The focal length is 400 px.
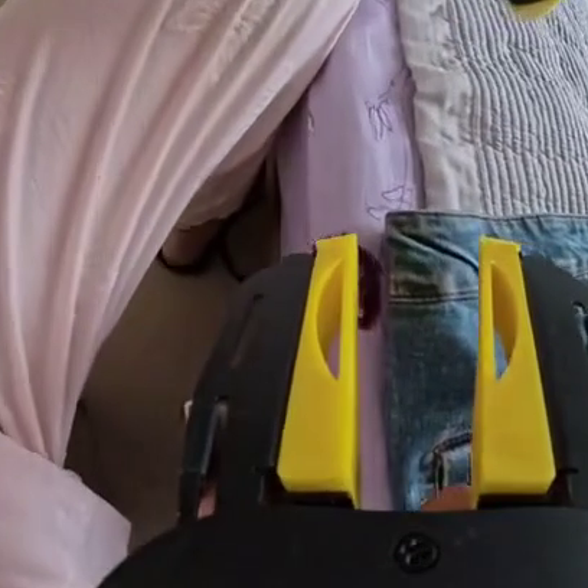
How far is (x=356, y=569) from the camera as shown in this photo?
48 mm

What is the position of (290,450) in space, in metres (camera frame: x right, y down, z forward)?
(-0.002, 0.027, 0.071)

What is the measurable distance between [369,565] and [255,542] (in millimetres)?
16

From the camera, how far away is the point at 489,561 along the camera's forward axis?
43mm

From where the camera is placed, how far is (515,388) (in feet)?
0.221

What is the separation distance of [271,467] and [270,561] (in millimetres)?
19

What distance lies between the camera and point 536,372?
68 millimetres

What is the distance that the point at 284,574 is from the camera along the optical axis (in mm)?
49

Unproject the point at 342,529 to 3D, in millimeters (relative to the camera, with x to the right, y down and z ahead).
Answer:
(5, 33, 52)

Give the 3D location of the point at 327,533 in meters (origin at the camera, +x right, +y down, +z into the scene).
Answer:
(0.003, 0.033, 0.052)

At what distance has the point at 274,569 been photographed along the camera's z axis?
1.98 inches

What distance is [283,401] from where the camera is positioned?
77 mm

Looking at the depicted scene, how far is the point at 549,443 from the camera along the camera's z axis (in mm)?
58

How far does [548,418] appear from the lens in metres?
0.061
